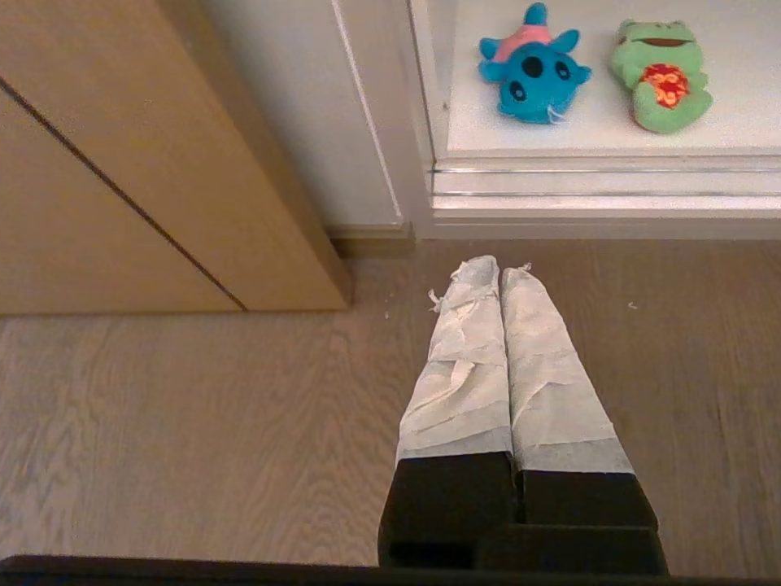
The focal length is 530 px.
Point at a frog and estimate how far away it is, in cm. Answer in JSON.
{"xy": [658, 55], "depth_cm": 77.5}
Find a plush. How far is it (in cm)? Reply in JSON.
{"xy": [538, 76], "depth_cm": 78.7}
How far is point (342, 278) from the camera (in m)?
0.759
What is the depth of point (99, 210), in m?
0.557
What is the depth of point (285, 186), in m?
0.550
